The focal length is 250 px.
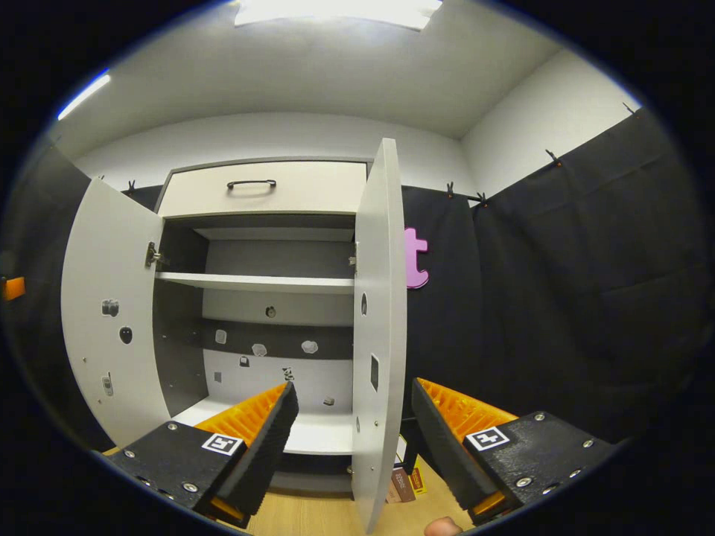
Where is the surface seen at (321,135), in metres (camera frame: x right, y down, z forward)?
(-0.305, -1.320, 1.779)

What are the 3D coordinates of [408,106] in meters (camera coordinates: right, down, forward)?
(0.488, -1.702, 1.699)

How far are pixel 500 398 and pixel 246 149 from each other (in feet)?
8.470

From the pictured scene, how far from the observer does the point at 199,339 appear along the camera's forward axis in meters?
0.664

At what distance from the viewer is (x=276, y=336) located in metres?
0.729

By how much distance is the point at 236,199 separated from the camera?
49.0cm

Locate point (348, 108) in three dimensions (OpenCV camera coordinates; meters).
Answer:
(-0.064, -1.714, 1.774)

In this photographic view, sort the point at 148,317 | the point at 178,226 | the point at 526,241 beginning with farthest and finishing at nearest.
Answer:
1. the point at 526,241
2. the point at 178,226
3. the point at 148,317

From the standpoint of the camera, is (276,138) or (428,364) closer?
(428,364)

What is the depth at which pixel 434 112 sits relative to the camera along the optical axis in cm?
172.6

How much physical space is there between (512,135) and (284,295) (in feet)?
6.540

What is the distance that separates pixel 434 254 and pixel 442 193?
436 millimetres

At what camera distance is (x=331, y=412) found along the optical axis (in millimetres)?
674

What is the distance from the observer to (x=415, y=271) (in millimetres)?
1081

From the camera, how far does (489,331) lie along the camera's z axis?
104.9 cm

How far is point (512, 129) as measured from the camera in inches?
48.98

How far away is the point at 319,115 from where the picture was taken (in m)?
1.854

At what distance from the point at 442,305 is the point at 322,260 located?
0.628 metres

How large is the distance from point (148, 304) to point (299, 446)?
54.1 cm

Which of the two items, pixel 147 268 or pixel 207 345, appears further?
pixel 207 345

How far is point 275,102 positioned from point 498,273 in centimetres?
241.3

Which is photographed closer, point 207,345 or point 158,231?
point 158,231

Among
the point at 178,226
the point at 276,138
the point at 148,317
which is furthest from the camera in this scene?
the point at 276,138
